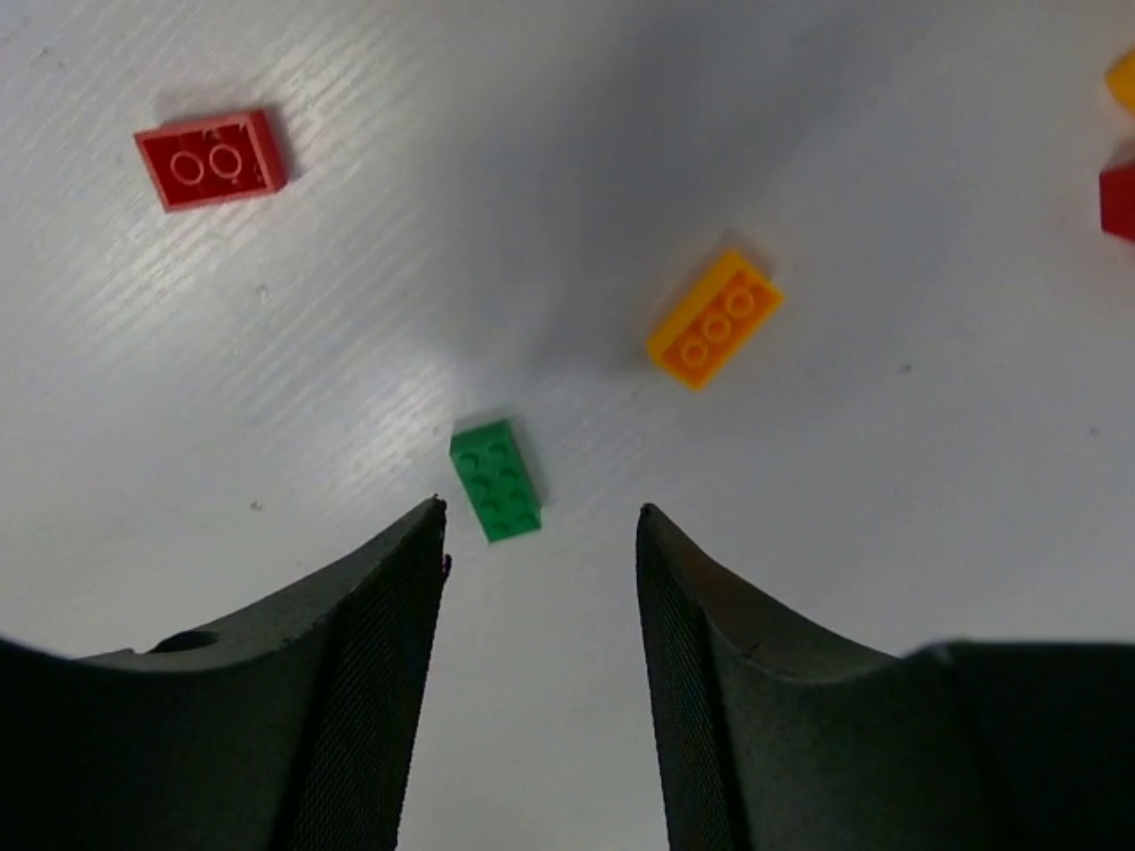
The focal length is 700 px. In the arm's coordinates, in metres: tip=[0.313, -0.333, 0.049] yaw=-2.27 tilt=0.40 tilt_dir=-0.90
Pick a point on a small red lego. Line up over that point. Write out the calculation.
Small red lego: pixel (210, 160)
Where the gripper would land: (531, 419)
Offset right in the picture ≈ -0.065 m
Offset up in the picture ≈ 0.068 m
Picture right, in the arm's axes = (cos(yaw), sin(yaw)) = (cos(-2.27), sin(-2.27)) = (-0.644, -0.765)
Picture up, in the arm's axes = (-sin(yaw), cos(yaw)) = (0.765, -0.644)
Move = offset right × picture right + offset up × picture up = -0.065 × (-0.644, -0.765) + 0.068 × (0.765, -0.644) = (0.094, 0.006) m
New position = tip + move = (0.313, -0.333) + (0.094, 0.006) = (0.407, -0.327) m
Length of the move = √(0.094² + 0.006²) = 0.094 m
Lined up before moving (within 0.02 m)? 0.094 ≥ 0.02, so no
